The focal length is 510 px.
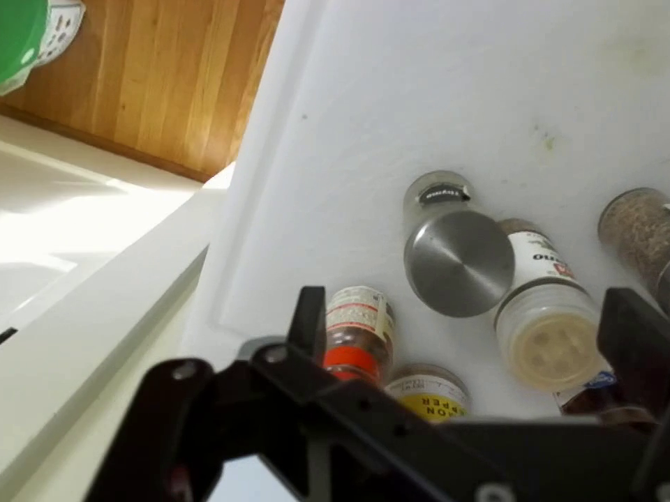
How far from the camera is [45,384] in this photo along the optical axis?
469 mm

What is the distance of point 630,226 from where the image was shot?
257 millimetres

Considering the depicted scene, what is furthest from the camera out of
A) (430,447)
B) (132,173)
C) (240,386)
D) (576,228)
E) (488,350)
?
(132,173)

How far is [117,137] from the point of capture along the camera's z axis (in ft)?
4.359

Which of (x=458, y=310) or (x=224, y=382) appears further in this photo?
(x=458, y=310)

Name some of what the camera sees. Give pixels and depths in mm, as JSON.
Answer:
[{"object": "desk", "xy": [508, 91], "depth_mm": 267}, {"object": "cream-capped spice bottle", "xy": [553, 342], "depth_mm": 206}, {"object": "silver-lidded spice bottle", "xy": [458, 268], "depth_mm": 205}, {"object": "yellow-labelled bottle", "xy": [430, 398], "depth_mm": 307}]

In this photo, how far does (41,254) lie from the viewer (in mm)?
875

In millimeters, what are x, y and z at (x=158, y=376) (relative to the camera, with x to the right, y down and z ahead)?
(-36, 26, 107)

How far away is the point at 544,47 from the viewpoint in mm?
257

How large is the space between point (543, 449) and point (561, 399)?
0.687 feet

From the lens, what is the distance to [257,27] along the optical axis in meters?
1.172

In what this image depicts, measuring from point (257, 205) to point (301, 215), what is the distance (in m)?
0.027

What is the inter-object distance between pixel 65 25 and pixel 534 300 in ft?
4.195

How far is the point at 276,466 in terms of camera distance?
112mm

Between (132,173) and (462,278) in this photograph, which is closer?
(462,278)

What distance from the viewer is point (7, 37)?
1.045 meters

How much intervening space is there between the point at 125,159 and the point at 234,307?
3.647 ft

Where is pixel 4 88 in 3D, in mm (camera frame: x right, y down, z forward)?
(-699, -344, 1131)
